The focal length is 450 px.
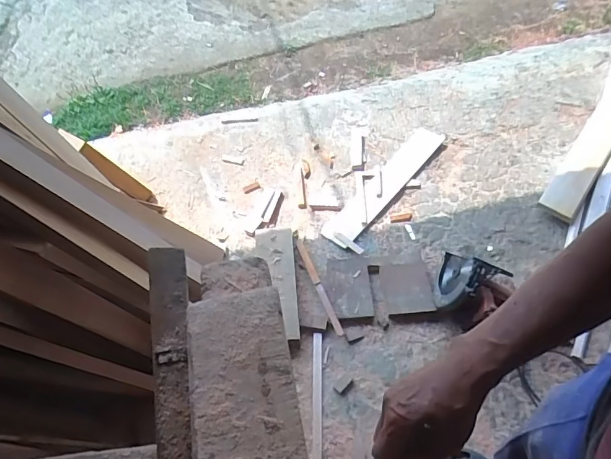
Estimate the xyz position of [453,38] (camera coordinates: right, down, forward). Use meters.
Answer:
(0.727, -0.936, 2.223)

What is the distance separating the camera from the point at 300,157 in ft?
5.67

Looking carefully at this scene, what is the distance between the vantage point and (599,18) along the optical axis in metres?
2.30

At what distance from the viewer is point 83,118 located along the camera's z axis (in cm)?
198.9

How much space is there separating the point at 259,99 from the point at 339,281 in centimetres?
101.7

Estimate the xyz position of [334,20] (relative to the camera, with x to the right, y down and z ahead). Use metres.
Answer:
(0.151, -1.074, 2.331)

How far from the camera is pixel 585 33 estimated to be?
2216mm

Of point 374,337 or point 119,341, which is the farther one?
point 374,337

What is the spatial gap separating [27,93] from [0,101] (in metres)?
1.40

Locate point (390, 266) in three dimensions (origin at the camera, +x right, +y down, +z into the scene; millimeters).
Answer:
(268, 116, 1430)

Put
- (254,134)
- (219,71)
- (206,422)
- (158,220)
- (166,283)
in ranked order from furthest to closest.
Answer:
(219,71), (254,134), (158,220), (166,283), (206,422)

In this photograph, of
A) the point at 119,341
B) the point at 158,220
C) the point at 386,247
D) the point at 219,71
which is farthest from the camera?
the point at 219,71

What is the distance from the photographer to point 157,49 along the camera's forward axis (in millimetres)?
2248

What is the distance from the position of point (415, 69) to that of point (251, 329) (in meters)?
1.86

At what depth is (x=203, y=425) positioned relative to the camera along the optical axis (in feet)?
1.89

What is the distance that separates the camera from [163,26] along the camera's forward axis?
234.0 cm

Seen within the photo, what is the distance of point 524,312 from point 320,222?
3.818ft

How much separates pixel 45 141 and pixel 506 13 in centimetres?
229.4

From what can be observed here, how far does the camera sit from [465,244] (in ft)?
4.88

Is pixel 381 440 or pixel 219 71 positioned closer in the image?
pixel 381 440

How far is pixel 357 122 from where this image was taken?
1.81m

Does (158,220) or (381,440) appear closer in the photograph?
(381,440)

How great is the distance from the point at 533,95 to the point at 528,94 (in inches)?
0.77
